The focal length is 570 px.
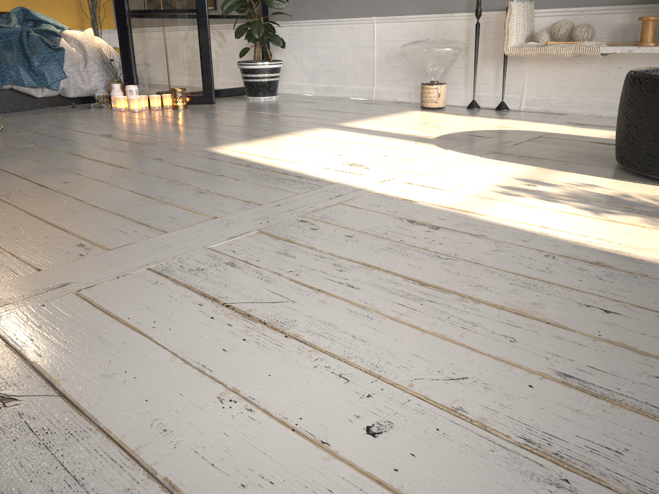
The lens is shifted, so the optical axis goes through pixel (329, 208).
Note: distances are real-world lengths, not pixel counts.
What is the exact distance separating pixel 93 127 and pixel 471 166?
223 centimetres

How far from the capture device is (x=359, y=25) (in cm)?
430

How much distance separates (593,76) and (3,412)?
11.0 feet

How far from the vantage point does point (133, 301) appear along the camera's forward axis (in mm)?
1071

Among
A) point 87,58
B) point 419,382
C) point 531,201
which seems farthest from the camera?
point 87,58

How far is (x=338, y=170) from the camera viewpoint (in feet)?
6.83

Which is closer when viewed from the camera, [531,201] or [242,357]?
[242,357]

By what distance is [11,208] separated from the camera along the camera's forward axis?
1698 mm

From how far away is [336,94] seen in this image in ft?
15.1

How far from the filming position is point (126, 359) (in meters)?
0.87

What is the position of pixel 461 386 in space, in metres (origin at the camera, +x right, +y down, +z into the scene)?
(0.18, 0.25, 0.79)

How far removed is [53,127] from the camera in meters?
3.30

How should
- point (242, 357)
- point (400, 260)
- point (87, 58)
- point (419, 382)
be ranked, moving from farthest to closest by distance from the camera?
point (87, 58) > point (400, 260) > point (242, 357) > point (419, 382)

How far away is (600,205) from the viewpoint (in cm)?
160

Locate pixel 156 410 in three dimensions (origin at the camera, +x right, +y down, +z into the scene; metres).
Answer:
(-0.23, 0.27, 0.75)

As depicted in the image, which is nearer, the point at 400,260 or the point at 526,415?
the point at 526,415

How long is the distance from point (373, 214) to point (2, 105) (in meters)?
3.49

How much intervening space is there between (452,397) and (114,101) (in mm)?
3798

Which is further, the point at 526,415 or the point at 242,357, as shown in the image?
the point at 242,357

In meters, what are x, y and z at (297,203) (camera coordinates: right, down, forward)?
(-0.09, -0.01, 1.68)

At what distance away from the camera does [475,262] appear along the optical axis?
4.01 feet

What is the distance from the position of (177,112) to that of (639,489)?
363 centimetres

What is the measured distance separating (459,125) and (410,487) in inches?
103
